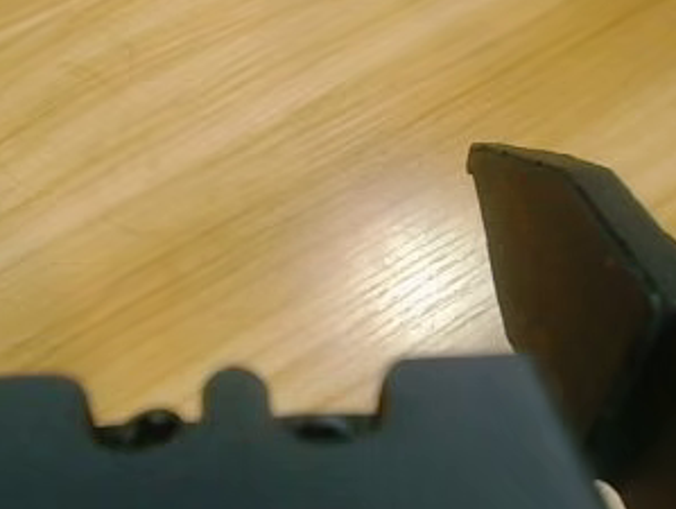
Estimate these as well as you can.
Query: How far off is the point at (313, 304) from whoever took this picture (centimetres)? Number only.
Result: 28.9
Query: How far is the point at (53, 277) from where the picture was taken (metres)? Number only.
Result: 0.260
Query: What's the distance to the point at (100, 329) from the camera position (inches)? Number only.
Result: 10.3
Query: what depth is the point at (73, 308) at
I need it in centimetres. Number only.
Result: 26.0
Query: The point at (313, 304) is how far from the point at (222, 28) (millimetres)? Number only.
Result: 131
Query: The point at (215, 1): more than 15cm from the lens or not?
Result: yes
